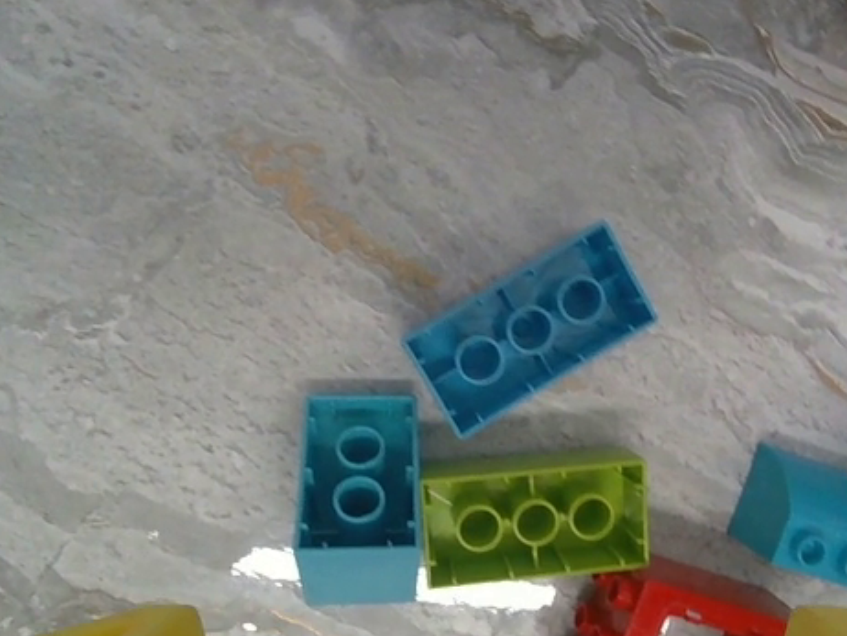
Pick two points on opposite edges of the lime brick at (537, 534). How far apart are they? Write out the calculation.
Physical span ≈ 3.4 cm
Endpoints: (530, 456), (541, 578)
Span in pixels = √((541 - 530)² + (578 - 456)²) = 122 px
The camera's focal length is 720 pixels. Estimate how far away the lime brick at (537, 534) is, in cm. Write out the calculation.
Distance = focal length × physical span / span in pixels = 720 × 3.4 / 122 = 20.1 cm
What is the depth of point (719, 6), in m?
0.212
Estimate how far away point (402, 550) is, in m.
0.180
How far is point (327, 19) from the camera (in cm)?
19.9
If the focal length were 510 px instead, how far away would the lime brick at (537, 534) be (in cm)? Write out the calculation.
Distance = focal length × physical span / span in pixels = 510 × 3.4 / 122 = 14.2 cm
